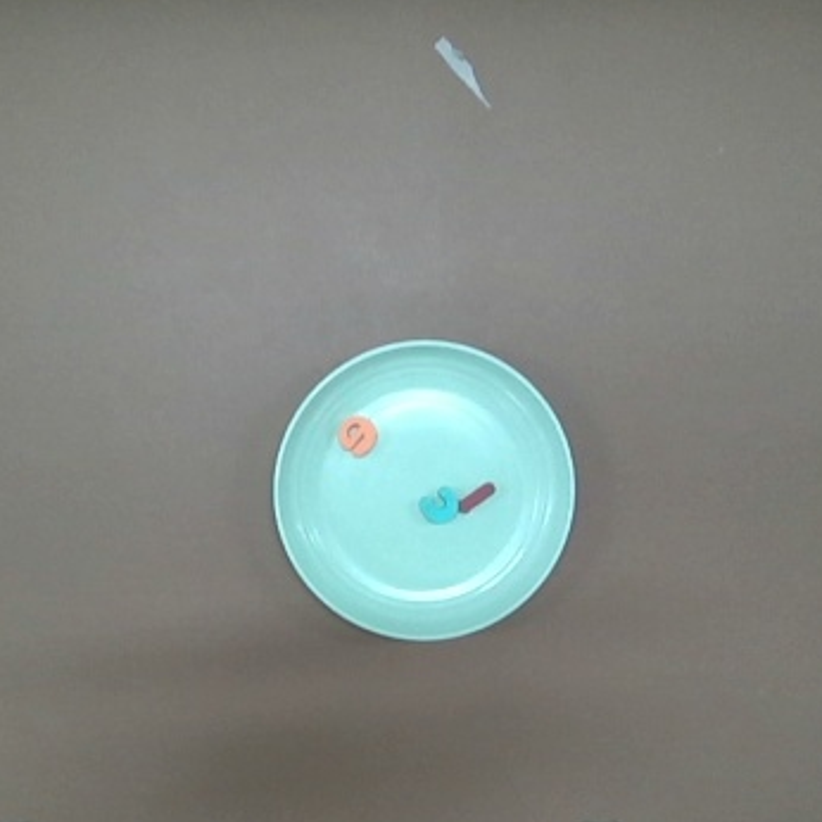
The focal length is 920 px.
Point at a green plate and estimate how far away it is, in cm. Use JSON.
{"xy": [416, 564], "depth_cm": 62.8}
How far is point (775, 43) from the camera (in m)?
0.608
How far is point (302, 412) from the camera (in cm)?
59.9
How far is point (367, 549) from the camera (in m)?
0.626
